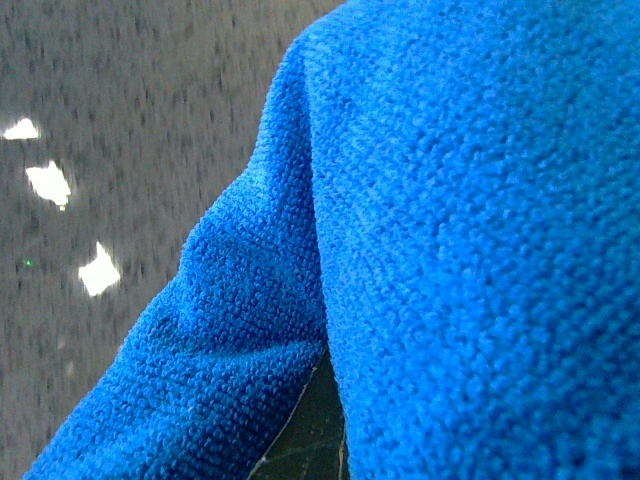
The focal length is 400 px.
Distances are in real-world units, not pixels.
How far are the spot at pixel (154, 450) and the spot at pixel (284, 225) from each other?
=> around 4.7 cm
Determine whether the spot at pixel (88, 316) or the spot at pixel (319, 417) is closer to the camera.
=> the spot at pixel (319, 417)
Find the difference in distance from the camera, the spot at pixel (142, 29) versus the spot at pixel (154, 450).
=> around 6.6 cm
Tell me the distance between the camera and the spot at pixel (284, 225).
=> around 8.3 cm
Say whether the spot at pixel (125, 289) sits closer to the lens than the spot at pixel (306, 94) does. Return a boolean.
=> false
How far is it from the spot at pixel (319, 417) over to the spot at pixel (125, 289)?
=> around 8.6 cm
